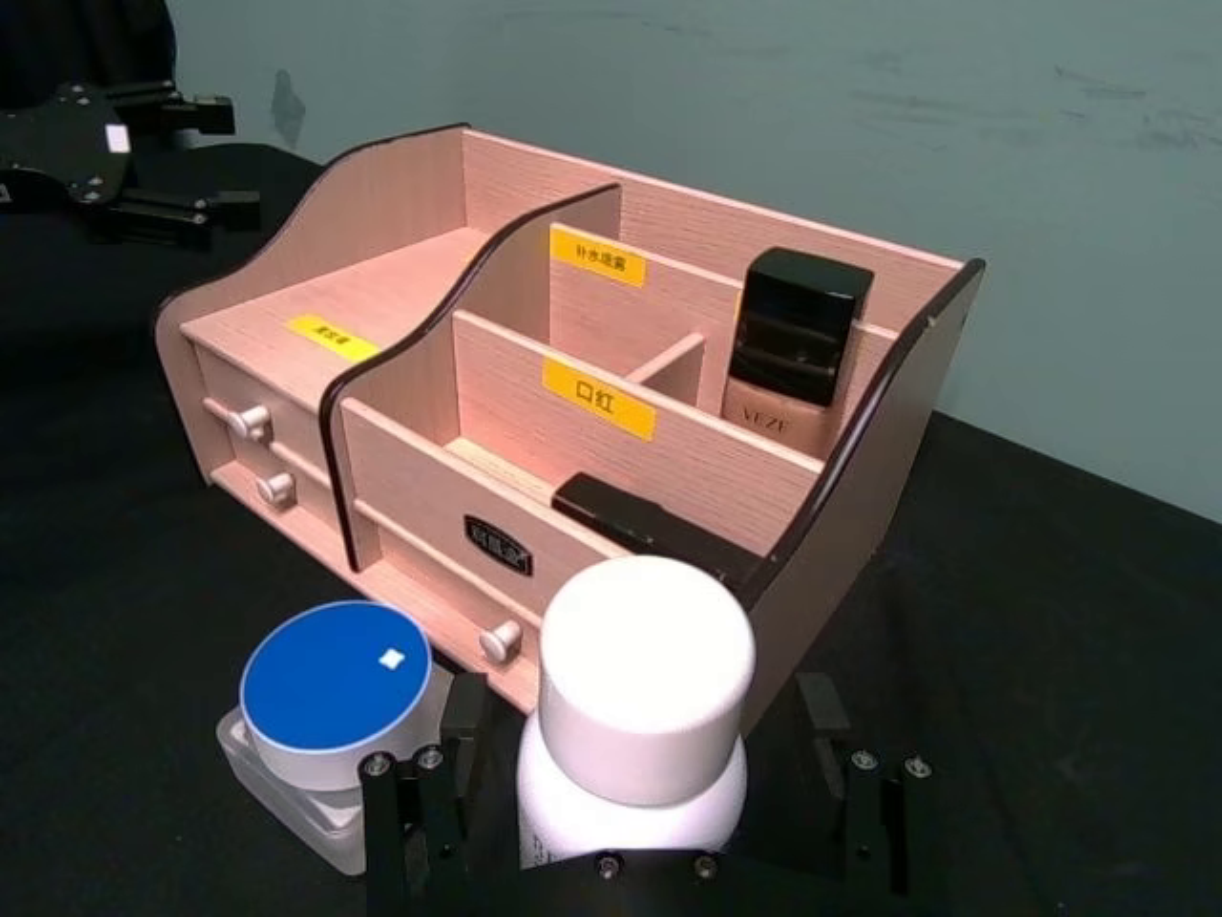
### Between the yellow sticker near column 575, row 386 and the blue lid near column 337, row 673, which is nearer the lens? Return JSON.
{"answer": "blue lid"}

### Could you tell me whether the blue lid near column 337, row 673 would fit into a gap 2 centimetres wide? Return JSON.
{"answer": false}

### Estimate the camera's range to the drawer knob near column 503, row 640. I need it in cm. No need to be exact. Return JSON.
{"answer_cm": 27}

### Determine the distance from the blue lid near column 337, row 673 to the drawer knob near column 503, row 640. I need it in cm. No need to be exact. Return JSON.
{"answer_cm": 7}

